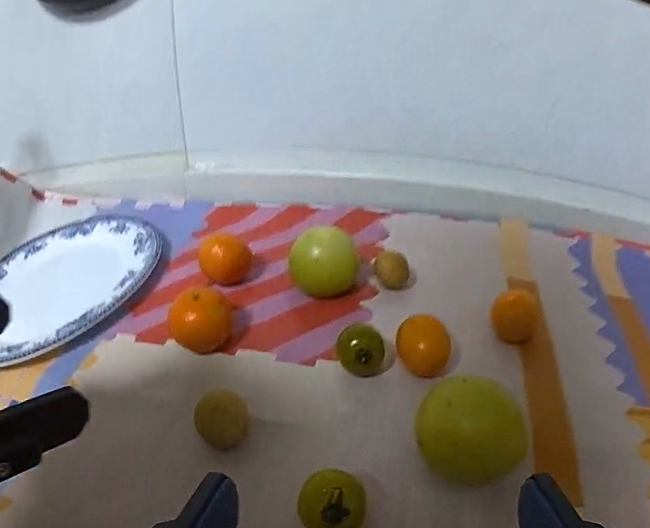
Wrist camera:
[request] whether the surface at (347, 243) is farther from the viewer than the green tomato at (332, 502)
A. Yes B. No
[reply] A. Yes
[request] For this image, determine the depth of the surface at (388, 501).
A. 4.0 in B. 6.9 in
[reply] B. 6.9 in
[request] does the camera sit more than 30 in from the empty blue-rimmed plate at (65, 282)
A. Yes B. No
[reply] B. No
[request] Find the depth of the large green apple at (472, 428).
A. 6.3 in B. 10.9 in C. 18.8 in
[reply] A. 6.3 in
